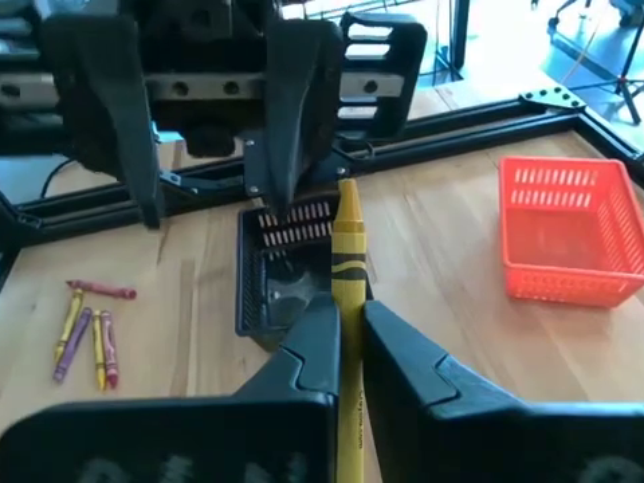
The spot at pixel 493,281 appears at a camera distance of 0.410 m.
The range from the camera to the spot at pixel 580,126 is 0.548 m.
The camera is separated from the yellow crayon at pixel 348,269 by 0.103 m.
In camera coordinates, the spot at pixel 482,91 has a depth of 0.630 m.
